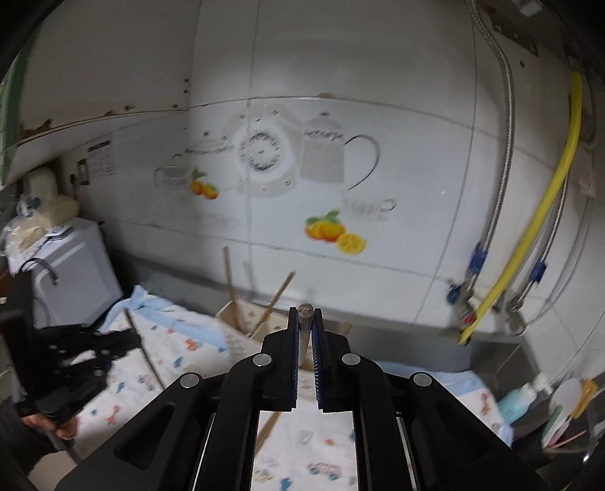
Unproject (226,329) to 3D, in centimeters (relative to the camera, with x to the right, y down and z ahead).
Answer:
(-12.2, 11.8, 35.1)

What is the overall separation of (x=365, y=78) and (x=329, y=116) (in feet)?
0.258

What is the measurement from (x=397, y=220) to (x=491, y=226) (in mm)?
149

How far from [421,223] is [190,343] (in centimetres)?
52.0

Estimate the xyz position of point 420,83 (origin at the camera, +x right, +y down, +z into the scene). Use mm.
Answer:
(160, -234, 217)

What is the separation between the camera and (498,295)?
0.314 meters

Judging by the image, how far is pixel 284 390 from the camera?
6.3 cm

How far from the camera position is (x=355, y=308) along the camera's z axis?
1.396 feet

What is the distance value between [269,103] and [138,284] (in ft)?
1.968

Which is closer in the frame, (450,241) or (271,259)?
(450,241)

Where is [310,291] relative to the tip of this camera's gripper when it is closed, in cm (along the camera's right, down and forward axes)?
(1.4, 2.7, 30.4)

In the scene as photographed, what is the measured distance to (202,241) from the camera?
1.466ft

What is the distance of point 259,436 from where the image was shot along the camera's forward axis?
303 millimetres

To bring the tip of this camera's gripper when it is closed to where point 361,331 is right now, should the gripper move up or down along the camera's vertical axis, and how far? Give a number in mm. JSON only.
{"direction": "down", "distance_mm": 104}

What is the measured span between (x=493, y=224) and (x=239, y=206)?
1.327 ft

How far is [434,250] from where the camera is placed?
32.9cm

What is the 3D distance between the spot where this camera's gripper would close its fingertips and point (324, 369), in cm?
5.7

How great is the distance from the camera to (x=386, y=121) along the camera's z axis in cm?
26.1

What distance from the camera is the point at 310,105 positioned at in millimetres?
276

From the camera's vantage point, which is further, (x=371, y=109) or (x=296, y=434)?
(x=296, y=434)

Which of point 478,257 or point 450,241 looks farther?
point 450,241

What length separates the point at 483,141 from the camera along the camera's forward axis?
0.226m

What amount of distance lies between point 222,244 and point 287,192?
0.176 meters

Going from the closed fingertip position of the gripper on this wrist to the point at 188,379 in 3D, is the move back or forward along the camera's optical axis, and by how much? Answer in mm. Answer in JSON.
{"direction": "back", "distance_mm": 69}

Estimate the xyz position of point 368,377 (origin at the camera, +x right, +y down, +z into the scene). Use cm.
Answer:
(2.1, 3.8, 6.4)

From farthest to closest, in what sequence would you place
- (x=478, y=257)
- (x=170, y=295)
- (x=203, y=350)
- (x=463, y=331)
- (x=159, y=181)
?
1. (x=170, y=295)
2. (x=203, y=350)
3. (x=159, y=181)
4. (x=463, y=331)
5. (x=478, y=257)

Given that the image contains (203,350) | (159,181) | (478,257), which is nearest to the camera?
(478,257)
